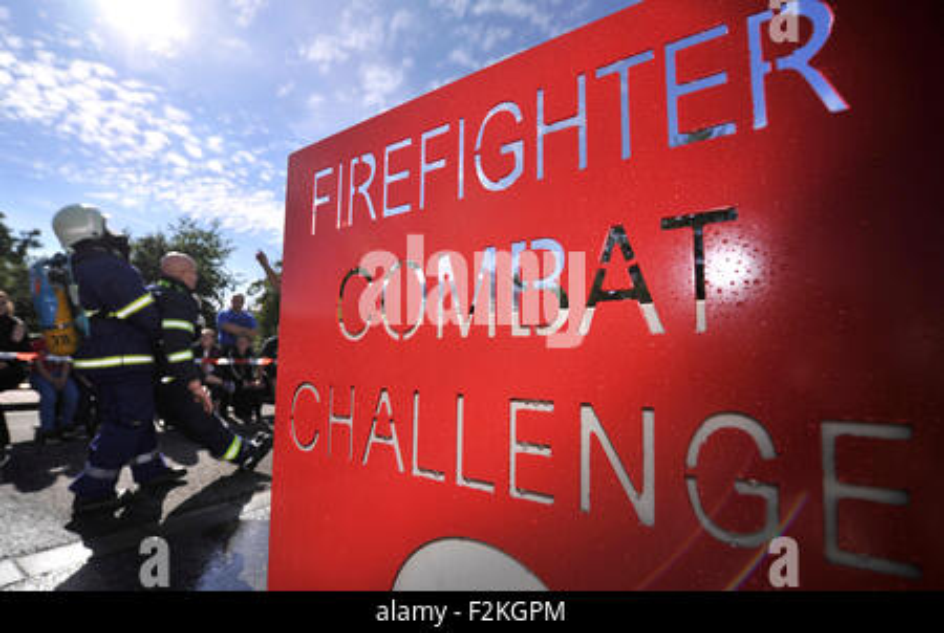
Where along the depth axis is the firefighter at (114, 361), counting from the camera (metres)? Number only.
3.29
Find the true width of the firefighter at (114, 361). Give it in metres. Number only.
0.48
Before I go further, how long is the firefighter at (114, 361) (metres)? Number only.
1.80
